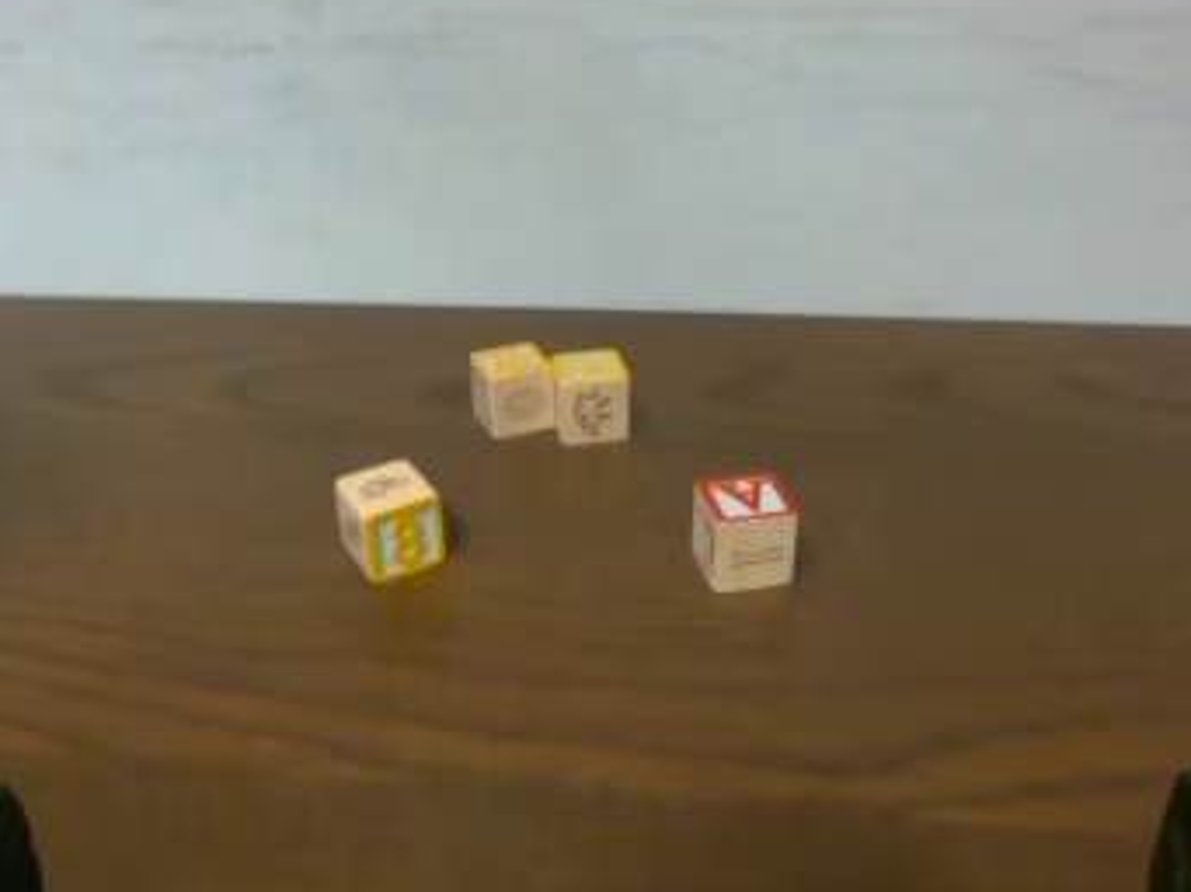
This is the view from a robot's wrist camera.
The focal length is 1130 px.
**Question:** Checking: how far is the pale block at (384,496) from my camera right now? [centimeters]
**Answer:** 39.8 cm

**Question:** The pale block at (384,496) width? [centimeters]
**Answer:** 3.7 cm

